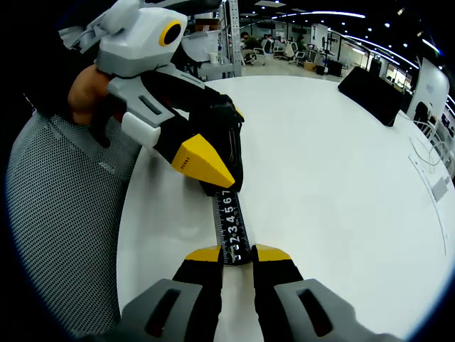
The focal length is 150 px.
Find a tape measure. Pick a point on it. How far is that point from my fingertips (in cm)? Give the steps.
Where the fingertips would meet: at (237, 244), depth: about 12.5 cm
Tape measure: at (231, 231), depth: about 12.2 cm
Forward = object depth - fingertip depth = 12.2 - 12.5 = -0.3 cm
Right of the fingertips: about -0.6 cm
Down from the fingertips: about -1.3 cm
Total distance = sqrt(forward^2 + right^2 + down^2) = sqrt((-0.3)^2 + (-0.6)^2 + (-1.3)^2) = 1.5 cm
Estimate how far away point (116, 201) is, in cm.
17.3
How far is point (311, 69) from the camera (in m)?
2.941
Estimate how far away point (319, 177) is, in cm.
16.5
